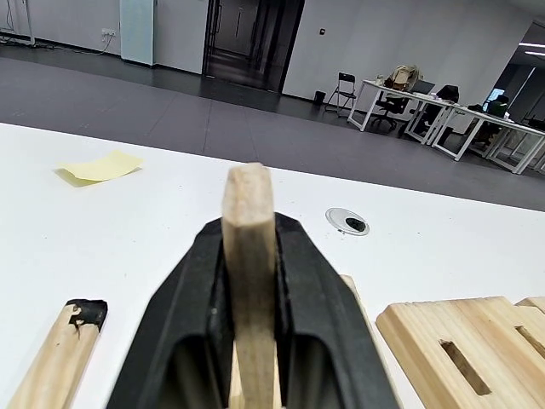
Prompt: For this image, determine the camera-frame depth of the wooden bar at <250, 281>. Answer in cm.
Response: Approx. 6.6 cm.

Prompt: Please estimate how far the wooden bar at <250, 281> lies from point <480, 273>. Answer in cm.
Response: Approx. 38.3 cm.

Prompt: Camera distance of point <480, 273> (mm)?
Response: Approx. 326 mm.

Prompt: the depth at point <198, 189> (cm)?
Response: Approx. 33.7 cm.

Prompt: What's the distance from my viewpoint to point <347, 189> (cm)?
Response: Approx. 44.2 cm.

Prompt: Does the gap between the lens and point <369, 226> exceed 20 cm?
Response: Yes.

